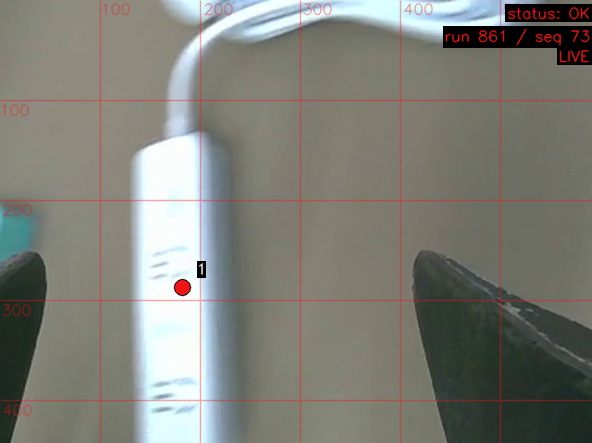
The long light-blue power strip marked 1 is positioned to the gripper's left.
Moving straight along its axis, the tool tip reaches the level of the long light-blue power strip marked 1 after 8.9 centimetres.
